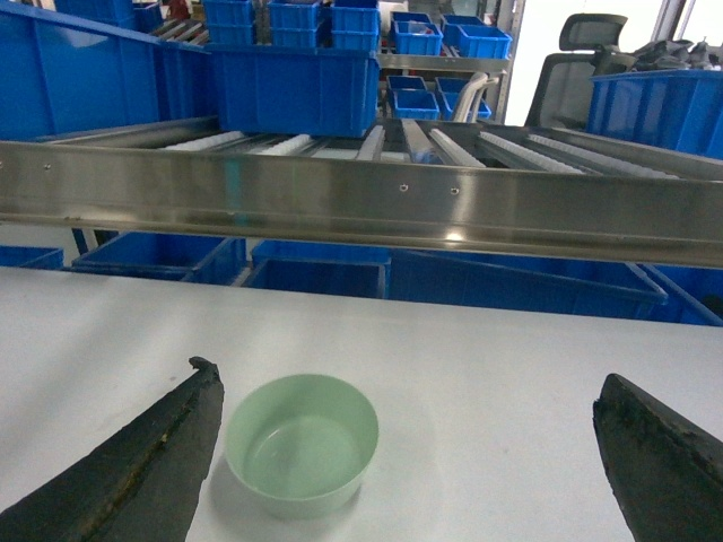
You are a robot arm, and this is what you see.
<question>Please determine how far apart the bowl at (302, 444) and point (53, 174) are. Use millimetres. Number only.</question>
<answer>437</answer>
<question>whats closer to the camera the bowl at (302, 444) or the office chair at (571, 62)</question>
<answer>bowl</answer>
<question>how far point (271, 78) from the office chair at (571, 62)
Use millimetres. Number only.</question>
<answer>1482</answer>
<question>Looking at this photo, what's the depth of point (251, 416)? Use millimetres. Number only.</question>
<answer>375</answer>
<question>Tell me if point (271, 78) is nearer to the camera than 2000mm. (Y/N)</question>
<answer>Y</answer>
